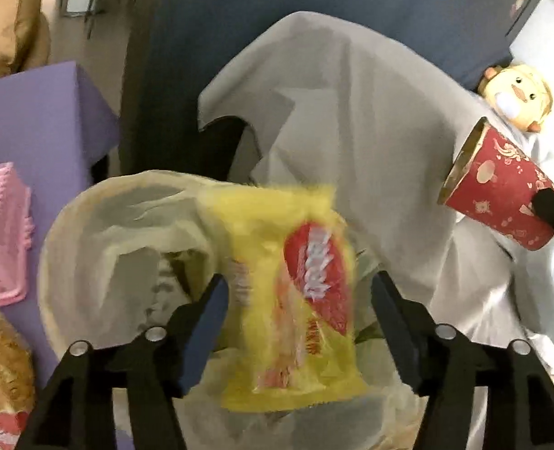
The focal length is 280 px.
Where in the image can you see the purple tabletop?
(50, 111)

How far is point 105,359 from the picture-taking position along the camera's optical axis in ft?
0.22

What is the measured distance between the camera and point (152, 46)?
0.828ft

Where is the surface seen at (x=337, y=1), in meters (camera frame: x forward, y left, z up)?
(0.286, -0.078, 0.306)

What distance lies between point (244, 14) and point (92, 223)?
291 mm

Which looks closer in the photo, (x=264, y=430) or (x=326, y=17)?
(x=264, y=430)

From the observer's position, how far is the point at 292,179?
25.7 centimetres

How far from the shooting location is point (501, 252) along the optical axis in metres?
0.49

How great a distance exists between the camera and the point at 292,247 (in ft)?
0.43

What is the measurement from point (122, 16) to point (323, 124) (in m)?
2.67

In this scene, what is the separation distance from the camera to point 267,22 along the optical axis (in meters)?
0.28

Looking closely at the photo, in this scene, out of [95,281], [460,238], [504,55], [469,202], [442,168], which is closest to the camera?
[95,281]

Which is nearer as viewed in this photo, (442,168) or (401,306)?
(401,306)

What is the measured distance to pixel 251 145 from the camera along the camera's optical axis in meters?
0.39

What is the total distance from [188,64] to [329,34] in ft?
0.57

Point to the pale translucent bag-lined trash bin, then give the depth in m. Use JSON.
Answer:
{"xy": [72, 221], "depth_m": 0.117}

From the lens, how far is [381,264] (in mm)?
244

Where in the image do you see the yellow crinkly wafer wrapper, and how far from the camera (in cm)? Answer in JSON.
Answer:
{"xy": [291, 307], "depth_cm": 12.1}

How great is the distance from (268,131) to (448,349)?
314mm

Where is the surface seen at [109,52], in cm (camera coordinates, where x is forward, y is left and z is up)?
(126.1, 107.6, 104.2)
